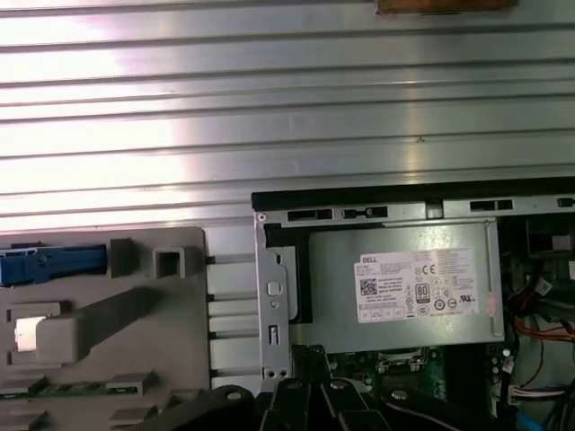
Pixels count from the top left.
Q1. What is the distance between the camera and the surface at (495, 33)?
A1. 39.1 cm.

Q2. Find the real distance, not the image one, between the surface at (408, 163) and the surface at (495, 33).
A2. 17.8 cm.

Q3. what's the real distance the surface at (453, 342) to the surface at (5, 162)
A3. 45.5 cm.

